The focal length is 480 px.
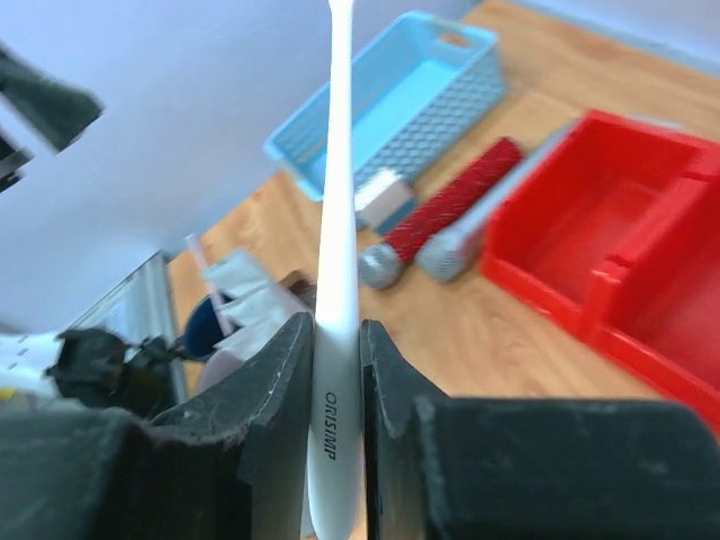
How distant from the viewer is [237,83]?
75.5 centimetres

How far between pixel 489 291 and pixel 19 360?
0.53 metres

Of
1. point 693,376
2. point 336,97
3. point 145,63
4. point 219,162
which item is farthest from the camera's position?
point 219,162

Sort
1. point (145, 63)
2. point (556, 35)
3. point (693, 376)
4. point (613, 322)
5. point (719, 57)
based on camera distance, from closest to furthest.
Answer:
point (693, 376) < point (613, 322) < point (719, 57) < point (556, 35) < point (145, 63)

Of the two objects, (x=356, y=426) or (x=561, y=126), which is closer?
(x=356, y=426)

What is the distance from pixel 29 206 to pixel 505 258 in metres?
0.72

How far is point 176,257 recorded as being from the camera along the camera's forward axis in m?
0.85

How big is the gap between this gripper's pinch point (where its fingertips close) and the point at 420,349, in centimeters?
36.4

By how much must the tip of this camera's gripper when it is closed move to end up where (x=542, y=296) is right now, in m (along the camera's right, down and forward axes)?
(0.166, 0.006, 0.271)

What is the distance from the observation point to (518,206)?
1.467ft

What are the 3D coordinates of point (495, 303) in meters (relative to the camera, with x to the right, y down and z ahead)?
(0.136, 0.033, 0.485)

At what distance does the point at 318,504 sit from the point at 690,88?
576 millimetres

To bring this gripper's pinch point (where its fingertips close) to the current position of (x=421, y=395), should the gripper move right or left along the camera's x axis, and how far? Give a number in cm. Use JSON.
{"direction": "right", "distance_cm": 1.7}

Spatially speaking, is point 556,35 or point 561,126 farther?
point 556,35

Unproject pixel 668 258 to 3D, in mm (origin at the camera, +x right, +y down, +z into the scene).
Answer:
(244, -9, 380)

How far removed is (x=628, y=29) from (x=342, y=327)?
2.084ft

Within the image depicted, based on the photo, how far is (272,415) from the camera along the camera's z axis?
0.242ft

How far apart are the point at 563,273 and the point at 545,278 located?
1.7 cm

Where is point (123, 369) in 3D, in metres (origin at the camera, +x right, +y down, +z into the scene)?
(-0.295, 0.124, 0.597)

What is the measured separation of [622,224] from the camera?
45.5 centimetres

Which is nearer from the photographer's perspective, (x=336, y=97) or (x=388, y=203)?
(x=336, y=97)

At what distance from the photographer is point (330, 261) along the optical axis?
137mm

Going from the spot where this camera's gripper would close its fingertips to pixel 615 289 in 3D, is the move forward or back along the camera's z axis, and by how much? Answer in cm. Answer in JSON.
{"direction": "forward", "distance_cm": 20.7}

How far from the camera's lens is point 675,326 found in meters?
0.39

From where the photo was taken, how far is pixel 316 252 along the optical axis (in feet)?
2.25

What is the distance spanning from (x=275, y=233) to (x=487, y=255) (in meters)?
0.37

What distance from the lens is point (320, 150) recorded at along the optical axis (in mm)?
762
